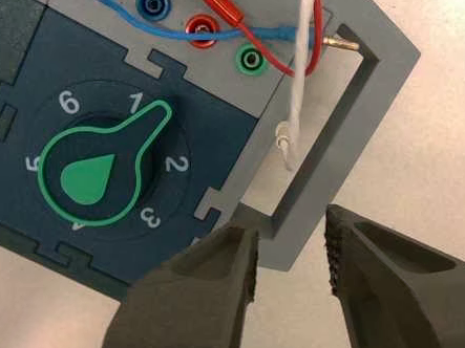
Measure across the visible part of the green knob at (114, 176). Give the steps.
Real span ≈ 3.7 cm
Opposite edges: (98, 126), (126, 214)
Span in pixels = √((126 − 98)² + (214 − 126)²) = 92 px
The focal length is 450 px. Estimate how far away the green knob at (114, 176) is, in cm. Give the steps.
Distance = focal length × real span / span in pixels = 450 × 3.7 / 92 = 18.1 cm
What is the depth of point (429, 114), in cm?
28.1
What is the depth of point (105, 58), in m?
0.19
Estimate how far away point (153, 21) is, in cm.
18.3
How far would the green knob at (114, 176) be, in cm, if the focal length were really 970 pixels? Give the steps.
Distance = focal length × real span / span in pixels = 970 × 3.7 / 92 = 39.0 cm
